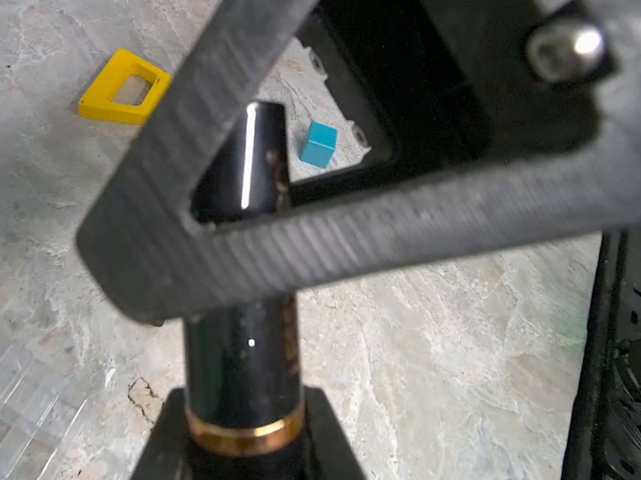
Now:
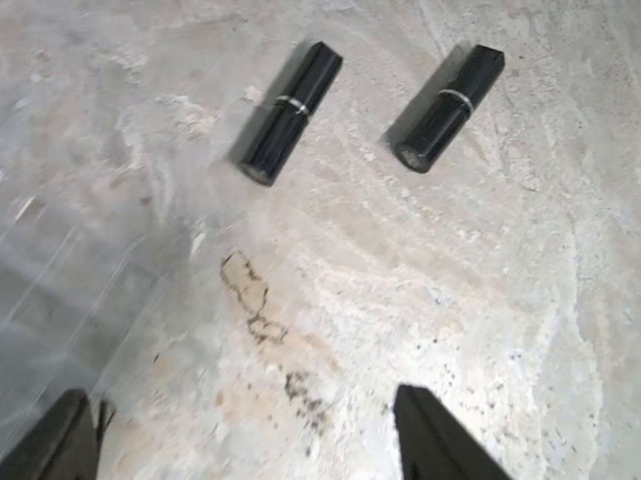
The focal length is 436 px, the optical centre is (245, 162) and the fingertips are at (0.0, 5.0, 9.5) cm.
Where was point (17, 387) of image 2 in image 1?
out of view
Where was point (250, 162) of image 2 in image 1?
[146, 310]
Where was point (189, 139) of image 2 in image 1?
[100, 300]
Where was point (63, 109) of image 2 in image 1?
[2, 289]
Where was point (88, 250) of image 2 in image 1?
[25, 392]
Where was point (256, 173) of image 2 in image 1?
[152, 318]
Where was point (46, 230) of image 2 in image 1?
out of view
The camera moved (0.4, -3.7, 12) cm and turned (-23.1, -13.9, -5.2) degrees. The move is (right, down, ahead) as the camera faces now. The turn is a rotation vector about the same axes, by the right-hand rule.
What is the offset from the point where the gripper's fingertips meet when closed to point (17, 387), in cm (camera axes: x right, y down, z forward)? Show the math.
Same point in image 1: out of view, so can't triangulate
Depth ≈ 19.5 cm
Right of the camera ≈ -10.2 cm
Down from the camera ≈ 9.4 cm
From the fingertips = (right, down, depth) - fingertips = (-10.2, 9.4, 19.5) - (0.0, 5.0, 9.5) = (-10.2, 4.4, 10.0) cm
Would closing now pinch that exact spot? no
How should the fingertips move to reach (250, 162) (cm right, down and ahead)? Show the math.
Same point in image 1: (146, 310)
Lens distortion: small, but non-square pixels can throw off triangulation
Depth ≈ 21.9 cm
Right of the camera = (x - centre x) × depth / focal length = (250 - 245) × 21.9 / 436 = 0.3 cm
Down from the camera = (y - centre y) × depth / focal length = (162 - 162) × 21.9 / 436 = 0.0 cm
From the fingertips = (right, down, depth) - fingertips = (0.3, 0.0, 21.9) - (0.0, 5.0, 9.5) = (0.3, -5.0, 12.4) cm
Would closing now pinch that exact spot? no
